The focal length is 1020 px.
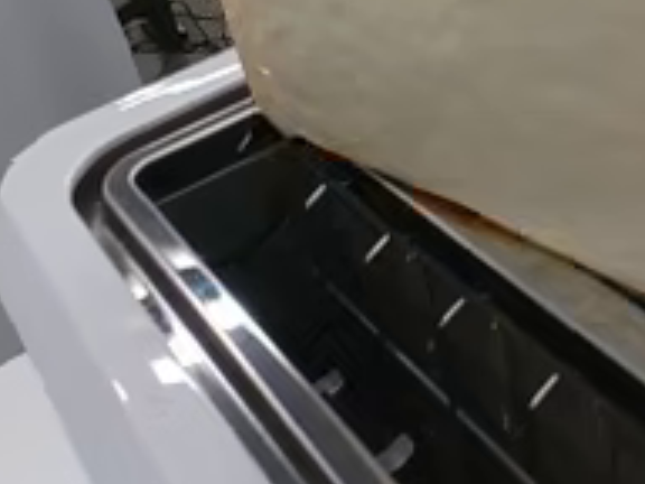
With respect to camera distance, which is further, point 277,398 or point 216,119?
point 216,119

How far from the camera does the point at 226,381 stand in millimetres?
170

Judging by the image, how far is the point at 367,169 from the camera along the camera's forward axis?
0.226 meters

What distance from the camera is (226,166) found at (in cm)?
23.2

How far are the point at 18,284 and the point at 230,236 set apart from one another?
49mm

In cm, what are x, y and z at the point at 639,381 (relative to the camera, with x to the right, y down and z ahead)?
(4.8, 2.1, 15.5)

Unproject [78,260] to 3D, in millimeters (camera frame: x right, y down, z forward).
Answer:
(-47, 4, 202)

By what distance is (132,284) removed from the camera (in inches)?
7.69

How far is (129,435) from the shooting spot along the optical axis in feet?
0.550

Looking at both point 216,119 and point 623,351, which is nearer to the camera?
point 623,351

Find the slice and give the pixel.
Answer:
(495, 21)

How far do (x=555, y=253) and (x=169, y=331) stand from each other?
0.071 meters

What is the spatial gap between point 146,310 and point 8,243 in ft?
0.150

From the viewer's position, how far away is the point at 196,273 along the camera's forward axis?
19.2 cm

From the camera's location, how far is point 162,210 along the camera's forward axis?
22.3 centimetres

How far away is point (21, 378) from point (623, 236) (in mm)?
416

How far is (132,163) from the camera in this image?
0.736 ft
